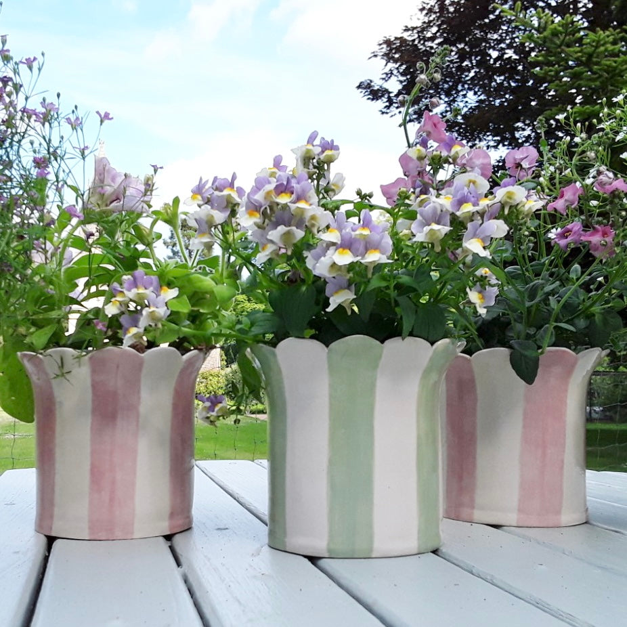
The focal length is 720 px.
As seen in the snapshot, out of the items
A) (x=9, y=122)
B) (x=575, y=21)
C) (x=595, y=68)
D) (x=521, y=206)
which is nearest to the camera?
(x=521, y=206)

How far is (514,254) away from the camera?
0.79 m

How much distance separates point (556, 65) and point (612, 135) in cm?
376

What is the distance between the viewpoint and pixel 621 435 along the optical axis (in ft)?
15.2

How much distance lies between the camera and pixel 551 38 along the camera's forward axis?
3.90 m

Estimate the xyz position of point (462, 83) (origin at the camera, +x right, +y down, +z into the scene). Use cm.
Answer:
(123, -190, 598)

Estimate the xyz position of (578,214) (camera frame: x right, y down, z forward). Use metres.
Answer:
(0.29, -0.11, 0.80)

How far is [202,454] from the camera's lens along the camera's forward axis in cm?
449

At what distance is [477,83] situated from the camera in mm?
5852

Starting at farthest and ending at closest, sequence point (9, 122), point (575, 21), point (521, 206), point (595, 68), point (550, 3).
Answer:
point (550, 3) > point (575, 21) > point (595, 68) > point (9, 122) > point (521, 206)

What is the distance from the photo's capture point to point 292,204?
21.6 inches

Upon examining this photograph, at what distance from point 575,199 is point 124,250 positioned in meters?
0.46

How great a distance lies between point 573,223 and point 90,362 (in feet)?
1.65

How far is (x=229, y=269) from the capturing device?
68 cm

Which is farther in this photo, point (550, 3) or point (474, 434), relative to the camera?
point (550, 3)

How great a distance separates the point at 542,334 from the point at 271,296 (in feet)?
1.00

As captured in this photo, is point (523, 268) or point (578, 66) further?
point (578, 66)

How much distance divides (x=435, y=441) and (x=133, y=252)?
329 millimetres

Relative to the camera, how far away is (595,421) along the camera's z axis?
4367 millimetres

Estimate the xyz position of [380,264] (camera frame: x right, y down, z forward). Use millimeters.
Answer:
(55, -40, 590)

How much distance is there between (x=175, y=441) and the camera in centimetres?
68

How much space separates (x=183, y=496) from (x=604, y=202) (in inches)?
20.9
